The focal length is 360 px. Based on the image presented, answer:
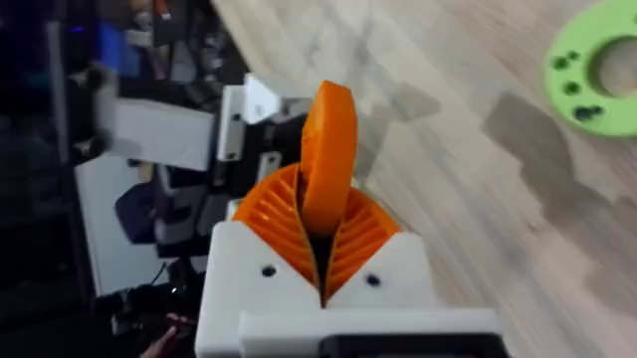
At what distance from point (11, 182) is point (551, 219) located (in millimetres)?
2896

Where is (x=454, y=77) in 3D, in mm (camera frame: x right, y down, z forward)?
(125, -92, 346)

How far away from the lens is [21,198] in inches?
91.01

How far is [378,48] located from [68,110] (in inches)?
12.17

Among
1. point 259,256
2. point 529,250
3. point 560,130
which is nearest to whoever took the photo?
point 259,256

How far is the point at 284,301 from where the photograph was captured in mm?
135

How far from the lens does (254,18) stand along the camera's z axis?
2.039 ft

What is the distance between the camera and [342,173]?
0.17 metres

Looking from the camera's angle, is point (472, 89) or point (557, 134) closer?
point (557, 134)

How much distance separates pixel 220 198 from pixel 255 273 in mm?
245

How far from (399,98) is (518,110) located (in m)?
0.13

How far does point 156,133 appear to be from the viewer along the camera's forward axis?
33.0 cm

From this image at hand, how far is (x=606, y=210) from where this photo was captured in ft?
0.87

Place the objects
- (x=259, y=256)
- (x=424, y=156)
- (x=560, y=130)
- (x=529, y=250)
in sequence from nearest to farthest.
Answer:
1. (x=259, y=256)
2. (x=560, y=130)
3. (x=529, y=250)
4. (x=424, y=156)

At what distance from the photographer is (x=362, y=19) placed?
42.6 cm

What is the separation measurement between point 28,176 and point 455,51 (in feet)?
9.18

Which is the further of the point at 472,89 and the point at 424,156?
the point at 424,156

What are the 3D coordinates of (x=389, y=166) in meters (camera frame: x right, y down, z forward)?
(0.079, -0.009, 0.430)

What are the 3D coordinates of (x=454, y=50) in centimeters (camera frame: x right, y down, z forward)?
(12.4, -11.7, 34.2)

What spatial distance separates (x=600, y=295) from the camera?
27.5cm

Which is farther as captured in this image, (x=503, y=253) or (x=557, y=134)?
(x=503, y=253)

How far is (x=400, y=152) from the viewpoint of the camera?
1.354 feet

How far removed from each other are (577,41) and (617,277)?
0.17 meters
